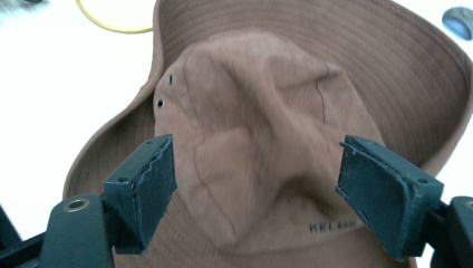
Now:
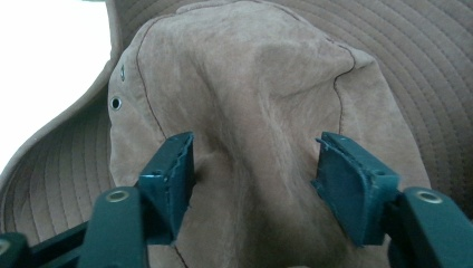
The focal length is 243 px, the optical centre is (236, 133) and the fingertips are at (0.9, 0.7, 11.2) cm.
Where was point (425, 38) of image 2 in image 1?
[381, 56]
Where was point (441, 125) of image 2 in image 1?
[397, 118]
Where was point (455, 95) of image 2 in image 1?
[405, 96]
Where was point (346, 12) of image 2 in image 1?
[323, 38]
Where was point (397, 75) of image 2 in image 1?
[363, 82]
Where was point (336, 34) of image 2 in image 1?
[317, 53]
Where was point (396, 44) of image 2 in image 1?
[361, 60]
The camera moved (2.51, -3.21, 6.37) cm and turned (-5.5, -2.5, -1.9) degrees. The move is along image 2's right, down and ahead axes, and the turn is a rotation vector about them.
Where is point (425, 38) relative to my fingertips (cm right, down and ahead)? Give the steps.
Match in image 1: (381, 56)
Lens distortion: small
Without the rotation = (381, 56) rotated by (5.5, 2.5, 1.9) degrees = (404, 32)
Shift in x = 404 - 425 = -21 px
Pixels from centre = 404 - 236 = 168 px
Depth = (focal length × move right - pixels from centre × move ahead) / shift = (243 × 2.51 - 168 × 6.37) / (-21) = (609.93 - 1070.16) / (-21) = -460.23 / (-21) = 21.9 cm
Right of the camera ≈ 17.2 cm
Down from the camera ≈ -8.7 cm
Offset = (right, down, depth) - fingertips = (17.2, -8.7, 21.9) - (0.9, 0.7, 11.2) = (16.3, -9.4, 10.7) cm
Between the fingers? no
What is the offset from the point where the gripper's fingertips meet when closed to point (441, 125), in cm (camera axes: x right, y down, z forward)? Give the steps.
Match in image 1: (397, 118)
Lens distortion: small
Without the rotation = (397, 118) rotated by (5.5, 2.5, 1.9) degrees = (415, 99)
Shift in x = 415 - 441 = -26 px
Pixels from centre = 415 - 236 = 179 px
Depth = (focal length × move right - pixels from centre × move ahead) / shift = (243 × 2.51 - 179 × 6.37) / (-26) = (609.93 - 1140.23) / (-26) = -530.3 / (-26) = 20.4 cm
Right of the camera ≈ 17.4 cm
Down from the camera ≈ -0.7 cm
Offset = (right, down, depth) - fingertips = (17.4, -0.7, 20.4) - (0.9, 0.7, 11.2) = (16.5, -1.4, 9.2) cm
Between the fingers? no
